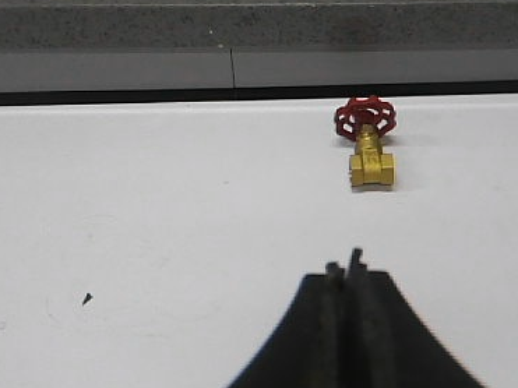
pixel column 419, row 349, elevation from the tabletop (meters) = 0.27
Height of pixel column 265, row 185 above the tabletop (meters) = 0.00
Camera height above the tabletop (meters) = 0.35
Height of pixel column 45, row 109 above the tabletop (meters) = 0.00
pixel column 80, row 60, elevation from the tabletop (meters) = 0.04
